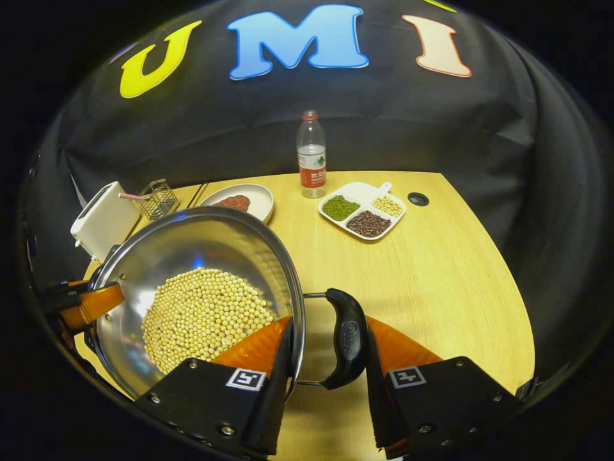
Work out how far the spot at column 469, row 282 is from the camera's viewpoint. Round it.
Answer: I'd say 0.26 metres.
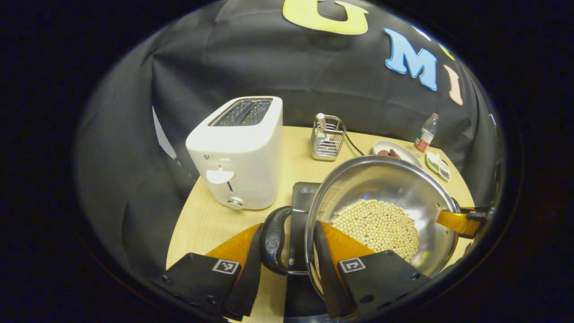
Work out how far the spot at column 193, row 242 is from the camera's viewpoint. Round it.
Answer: I'd say 0.18 metres.
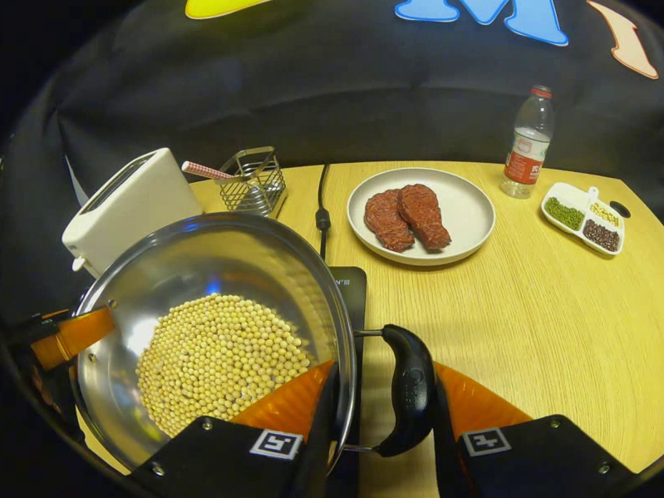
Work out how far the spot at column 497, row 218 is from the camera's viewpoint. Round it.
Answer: I'd say 0.34 metres.
